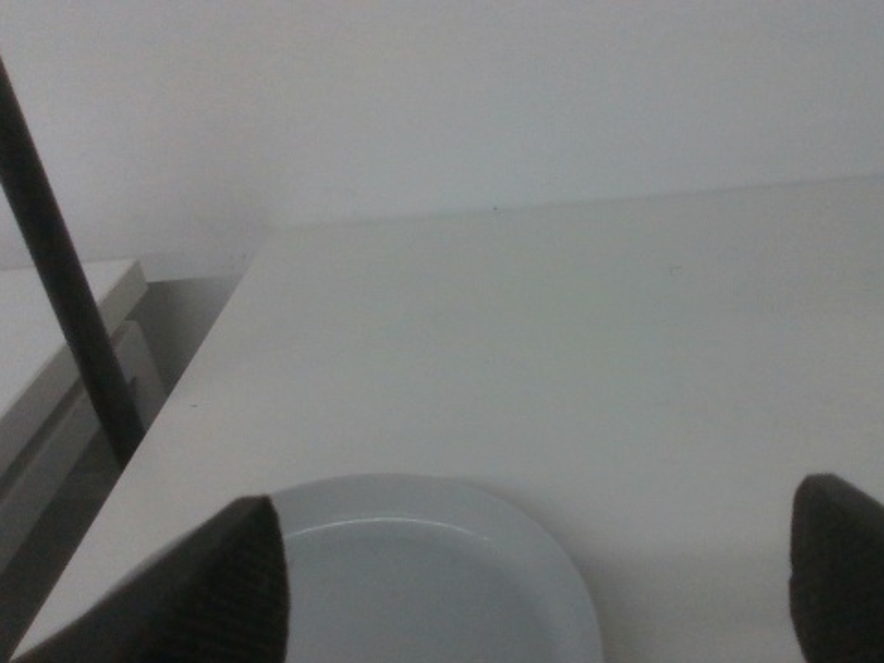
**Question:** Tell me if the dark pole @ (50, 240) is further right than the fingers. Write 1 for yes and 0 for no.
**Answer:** 0

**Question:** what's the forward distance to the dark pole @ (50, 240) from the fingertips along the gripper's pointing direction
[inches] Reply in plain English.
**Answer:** Along where the gripper points, the separation between its tips and the dark pole @ (50, 240) is 10.8 in.

